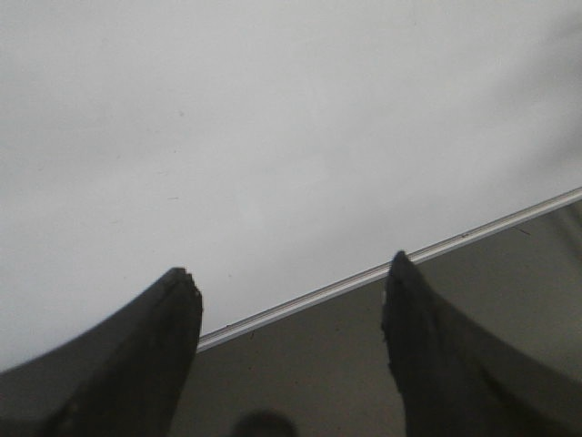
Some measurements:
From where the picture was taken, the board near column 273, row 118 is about 13.7 inches away.
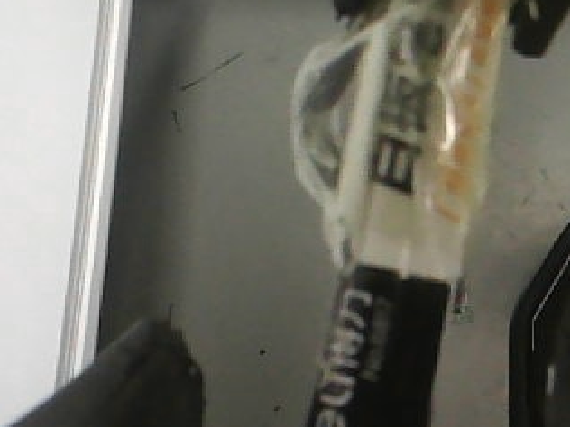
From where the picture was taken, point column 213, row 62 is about 46.3 inches away.
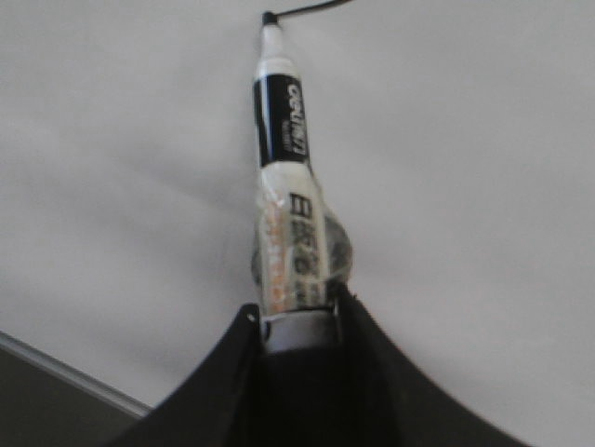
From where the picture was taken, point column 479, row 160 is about 7.0 inches away.
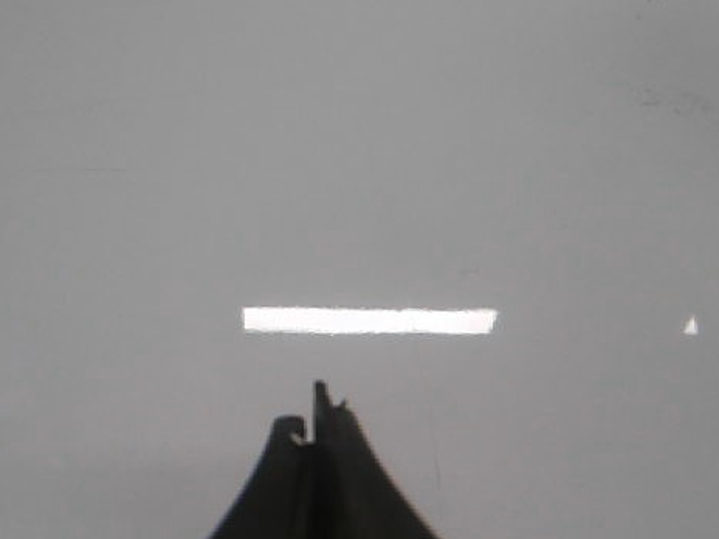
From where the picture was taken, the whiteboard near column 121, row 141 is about 15.1 inches away.
